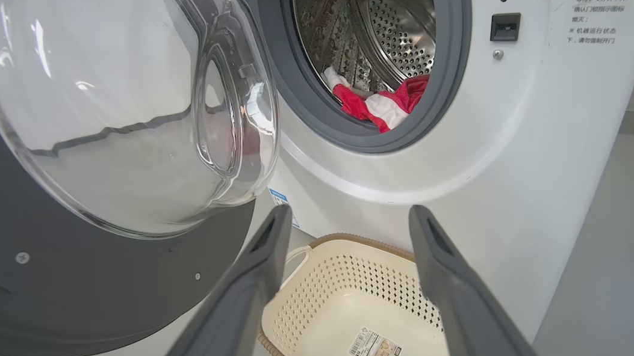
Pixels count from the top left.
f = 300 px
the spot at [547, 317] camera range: 35.9cm
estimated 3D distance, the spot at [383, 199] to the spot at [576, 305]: 37.9cm
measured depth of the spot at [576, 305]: 45.5cm
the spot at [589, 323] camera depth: 42.8cm
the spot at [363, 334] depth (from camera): 51.1cm
